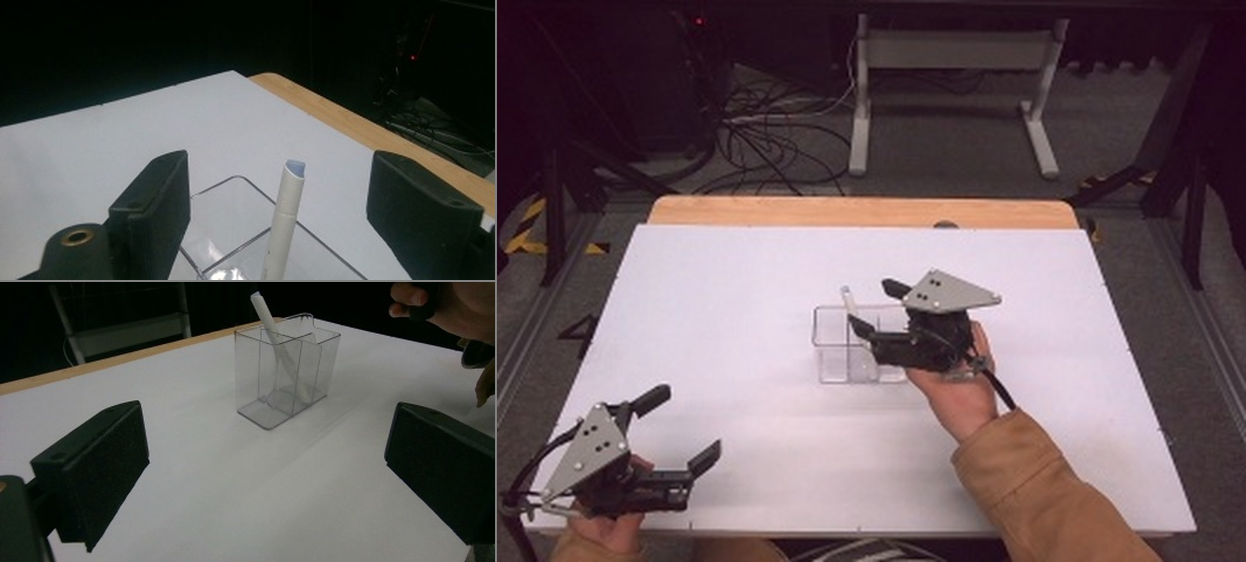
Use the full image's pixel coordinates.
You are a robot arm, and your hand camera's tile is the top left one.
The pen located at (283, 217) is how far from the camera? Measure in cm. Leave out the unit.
16.4

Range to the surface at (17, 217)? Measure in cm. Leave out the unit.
28.9

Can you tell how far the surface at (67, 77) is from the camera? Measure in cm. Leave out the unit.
53.1

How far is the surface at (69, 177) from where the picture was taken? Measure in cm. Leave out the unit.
34.0

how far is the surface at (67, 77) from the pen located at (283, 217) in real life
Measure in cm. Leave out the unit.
51.2

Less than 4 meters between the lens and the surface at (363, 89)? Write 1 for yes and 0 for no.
1

